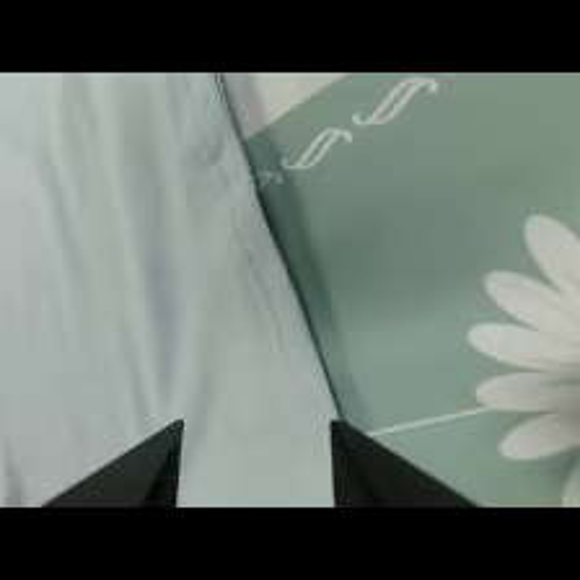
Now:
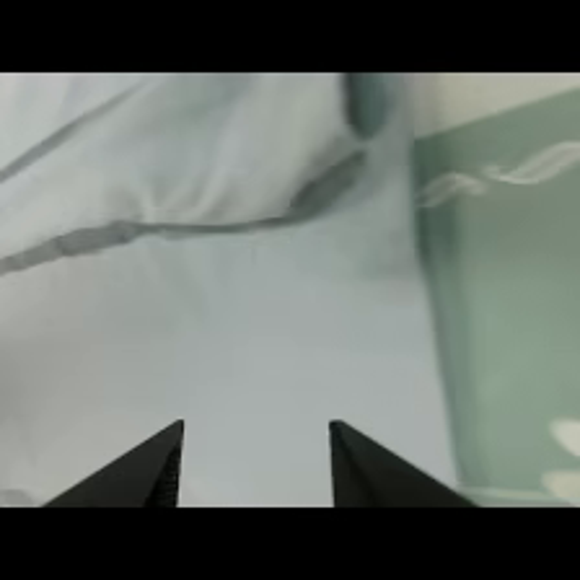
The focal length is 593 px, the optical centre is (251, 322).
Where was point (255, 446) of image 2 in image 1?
[210, 444]
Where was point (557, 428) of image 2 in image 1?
[466, 337]
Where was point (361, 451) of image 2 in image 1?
on the gripper
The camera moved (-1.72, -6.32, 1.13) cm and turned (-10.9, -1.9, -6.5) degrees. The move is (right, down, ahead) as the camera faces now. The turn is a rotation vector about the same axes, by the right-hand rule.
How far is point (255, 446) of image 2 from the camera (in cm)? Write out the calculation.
In image 1: (210, 444)
Lens distortion: small
Without the rotation = (210, 444) rotated by (10.9, 1.9, 6.5) degrees = (223, 325)
Disparity in y = 325 - 446 = -121 px
Pixels from centre = 325 - 322 = 3 px
Depth = (focal length × move down - pixels from centre × move ahead) / disparity = (593 × (-6.32) - 3 × 1.13) / (-121) = (-3747.76 - 3.39) / (-121) = -3751.15 / (-121) = 31.0 cm
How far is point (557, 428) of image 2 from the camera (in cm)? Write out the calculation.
In image 1: (466, 337)
Lens distortion: small
Without the rotation = (466, 337) rotated by (10.9, 1.9, 6.5) degrees = (494, 249)
Disparity in y = 249 - 428 = -179 px
Pixels from centre = 249 - 322 = -73 px
Depth = (focal length × move down - pixels from centre × move ahead) / disparity = (593 × (-6.32) - (-73) × 1.13) / (-179) = (-3747.76 - (-82.49)) / (-179) = -3665.27 / (-179) = 20.5 cm
